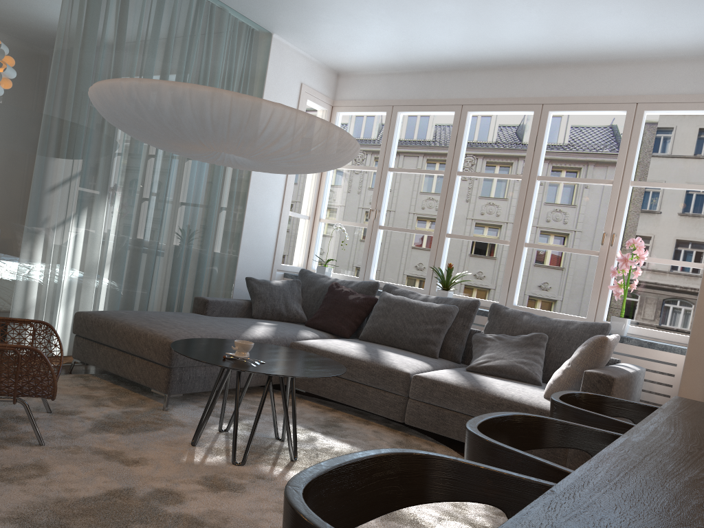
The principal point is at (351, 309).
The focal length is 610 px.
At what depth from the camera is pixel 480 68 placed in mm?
5069

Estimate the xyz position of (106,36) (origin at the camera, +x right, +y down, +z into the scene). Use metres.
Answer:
(-1.59, -1.76, 3.92)

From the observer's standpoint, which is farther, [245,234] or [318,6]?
[245,234]

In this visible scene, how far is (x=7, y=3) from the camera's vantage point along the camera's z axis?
3.42m

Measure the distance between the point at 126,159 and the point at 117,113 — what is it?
1.30m

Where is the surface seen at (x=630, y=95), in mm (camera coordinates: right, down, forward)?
(2018, -1552, 4412)

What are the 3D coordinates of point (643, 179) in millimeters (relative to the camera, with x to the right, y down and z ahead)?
(25588, -11480, 53431)

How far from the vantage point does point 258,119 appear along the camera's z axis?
2.77m

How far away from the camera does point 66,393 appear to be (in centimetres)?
339

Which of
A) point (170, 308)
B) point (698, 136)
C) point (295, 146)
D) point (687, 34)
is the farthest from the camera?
point (698, 136)

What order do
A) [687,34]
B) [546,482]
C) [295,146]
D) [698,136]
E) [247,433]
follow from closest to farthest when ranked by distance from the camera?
1. [546,482]
2. [295,146]
3. [247,433]
4. [687,34]
5. [698,136]

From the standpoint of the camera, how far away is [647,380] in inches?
161

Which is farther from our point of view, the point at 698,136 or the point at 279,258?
the point at 698,136

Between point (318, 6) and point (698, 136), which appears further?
point (698, 136)

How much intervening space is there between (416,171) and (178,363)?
294 centimetres

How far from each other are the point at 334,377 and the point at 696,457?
273 cm

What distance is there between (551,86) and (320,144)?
259cm

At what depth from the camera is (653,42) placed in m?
4.09

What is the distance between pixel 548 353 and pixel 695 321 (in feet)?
2.97

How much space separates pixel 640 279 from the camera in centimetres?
5415

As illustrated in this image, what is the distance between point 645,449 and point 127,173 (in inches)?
151

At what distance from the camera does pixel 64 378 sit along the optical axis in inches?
146

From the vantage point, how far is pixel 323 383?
13.0 ft
